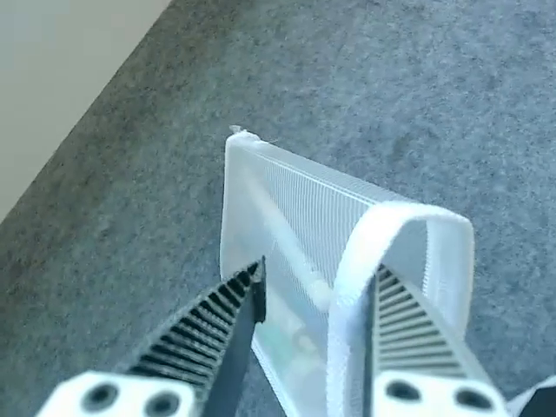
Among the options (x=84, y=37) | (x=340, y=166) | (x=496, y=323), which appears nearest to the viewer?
(x=496, y=323)

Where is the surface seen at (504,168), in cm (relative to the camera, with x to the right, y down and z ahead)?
(16.5, -3.1, 28.9)

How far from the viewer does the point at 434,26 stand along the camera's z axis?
0.34 metres

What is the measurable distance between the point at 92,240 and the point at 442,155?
1.073ft

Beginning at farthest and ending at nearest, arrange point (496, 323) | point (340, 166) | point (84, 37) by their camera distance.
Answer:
point (84, 37)
point (340, 166)
point (496, 323)

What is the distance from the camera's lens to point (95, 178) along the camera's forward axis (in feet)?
1.34

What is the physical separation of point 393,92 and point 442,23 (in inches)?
2.96

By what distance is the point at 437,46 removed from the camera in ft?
1.10

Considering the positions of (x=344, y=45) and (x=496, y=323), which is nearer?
(x=496, y=323)

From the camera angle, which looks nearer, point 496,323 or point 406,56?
point 496,323

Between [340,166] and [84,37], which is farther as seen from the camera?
[84,37]

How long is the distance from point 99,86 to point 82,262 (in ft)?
0.66

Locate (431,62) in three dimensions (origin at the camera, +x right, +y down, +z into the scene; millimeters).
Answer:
(129, -125, 333)

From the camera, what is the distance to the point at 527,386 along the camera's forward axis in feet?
0.80

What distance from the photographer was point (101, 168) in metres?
0.41

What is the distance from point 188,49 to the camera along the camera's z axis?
42.6 centimetres

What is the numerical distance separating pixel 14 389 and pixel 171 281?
0.18 metres

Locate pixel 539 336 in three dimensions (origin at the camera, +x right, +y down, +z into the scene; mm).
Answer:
(166, 81, 250)

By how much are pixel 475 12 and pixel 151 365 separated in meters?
0.37

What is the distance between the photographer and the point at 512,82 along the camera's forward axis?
12.03 inches

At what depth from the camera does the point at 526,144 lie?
28.9cm

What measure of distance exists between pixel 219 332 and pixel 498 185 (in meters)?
0.26

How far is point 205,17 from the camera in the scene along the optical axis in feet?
1.42
